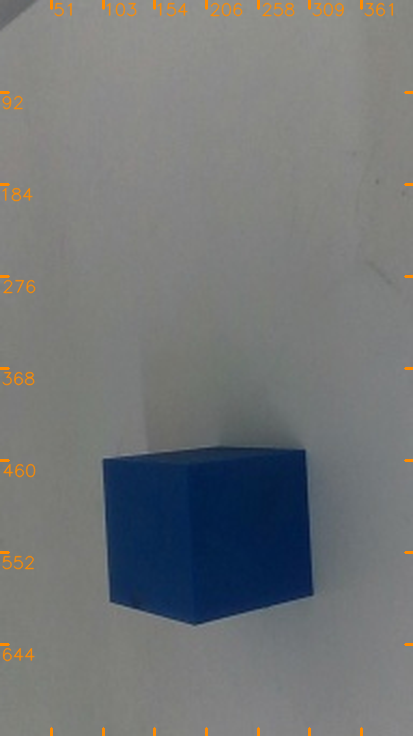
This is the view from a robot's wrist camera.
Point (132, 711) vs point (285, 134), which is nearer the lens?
point (285, 134)
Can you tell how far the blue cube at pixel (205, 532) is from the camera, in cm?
30.1
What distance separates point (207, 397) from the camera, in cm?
37.5
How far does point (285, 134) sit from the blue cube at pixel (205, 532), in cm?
13.7
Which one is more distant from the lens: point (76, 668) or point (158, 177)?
point (76, 668)
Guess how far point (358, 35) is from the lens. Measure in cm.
30.5
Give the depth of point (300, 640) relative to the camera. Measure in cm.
33.6
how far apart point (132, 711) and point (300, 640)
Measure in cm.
12.6
